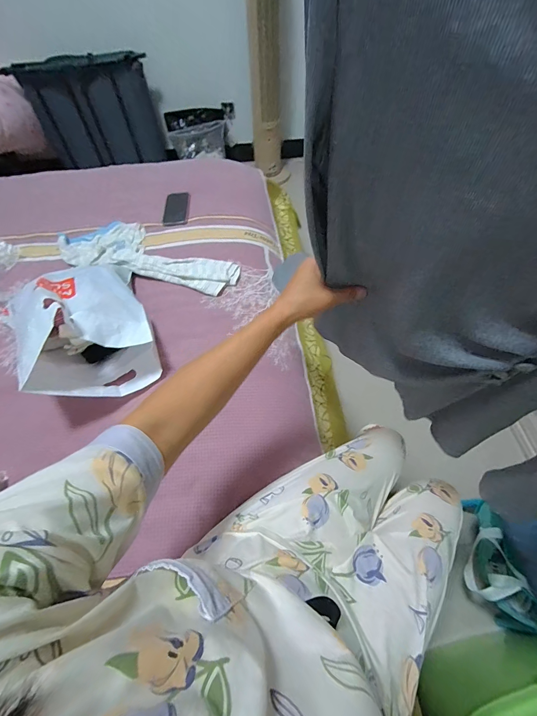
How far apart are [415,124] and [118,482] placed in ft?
1.15

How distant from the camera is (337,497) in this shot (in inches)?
19.81

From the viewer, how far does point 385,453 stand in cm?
59.1

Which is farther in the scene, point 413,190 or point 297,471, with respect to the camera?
point 297,471

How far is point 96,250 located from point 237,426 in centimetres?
65.2

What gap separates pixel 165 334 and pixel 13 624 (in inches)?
23.90

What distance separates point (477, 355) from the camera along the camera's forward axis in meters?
0.30

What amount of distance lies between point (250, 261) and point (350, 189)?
81.8cm

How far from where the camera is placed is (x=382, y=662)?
39.0 cm

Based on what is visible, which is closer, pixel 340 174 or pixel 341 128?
pixel 341 128

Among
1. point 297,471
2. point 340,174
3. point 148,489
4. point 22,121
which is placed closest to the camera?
point 340,174

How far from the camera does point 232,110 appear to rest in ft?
6.98

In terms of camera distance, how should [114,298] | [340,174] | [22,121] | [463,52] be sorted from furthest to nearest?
[22,121], [114,298], [340,174], [463,52]

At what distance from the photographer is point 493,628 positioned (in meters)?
0.88

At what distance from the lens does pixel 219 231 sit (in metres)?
0.97

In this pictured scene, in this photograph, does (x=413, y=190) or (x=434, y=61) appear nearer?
(x=434, y=61)

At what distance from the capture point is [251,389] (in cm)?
65.3

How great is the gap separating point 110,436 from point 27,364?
34.0 cm

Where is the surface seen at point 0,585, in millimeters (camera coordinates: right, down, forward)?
(-149, 127, 169)

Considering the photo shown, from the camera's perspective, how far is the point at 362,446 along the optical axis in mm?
600

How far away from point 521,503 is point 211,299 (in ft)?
2.35

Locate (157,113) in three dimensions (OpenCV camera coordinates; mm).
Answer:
(-702, -1549, 1916)

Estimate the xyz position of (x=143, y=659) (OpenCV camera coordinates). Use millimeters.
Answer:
(-74, 178, 179)
